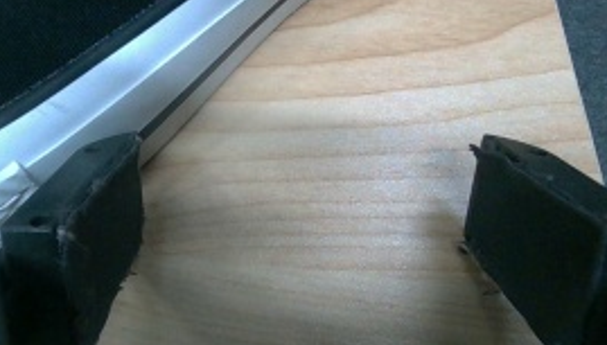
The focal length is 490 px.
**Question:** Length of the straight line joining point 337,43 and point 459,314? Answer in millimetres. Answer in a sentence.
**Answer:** The straight-line distance between point 337,43 and point 459,314 is 73 millimetres.

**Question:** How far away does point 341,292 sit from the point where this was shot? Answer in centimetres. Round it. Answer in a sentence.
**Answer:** The distance between the lens and point 341,292 is 11 centimetres.

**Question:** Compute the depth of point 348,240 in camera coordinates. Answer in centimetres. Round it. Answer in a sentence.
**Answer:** Point 348,240 has a depth from the camera of 11 centimetres.

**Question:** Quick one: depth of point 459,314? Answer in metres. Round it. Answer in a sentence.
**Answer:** Relative to the camera, point 459,314 sits at a depth of 0.11 metres.

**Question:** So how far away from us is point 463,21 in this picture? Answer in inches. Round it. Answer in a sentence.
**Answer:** Point 463,21 appears at a camera distance of 5 inches.

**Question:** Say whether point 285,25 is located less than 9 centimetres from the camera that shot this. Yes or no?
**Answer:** No.

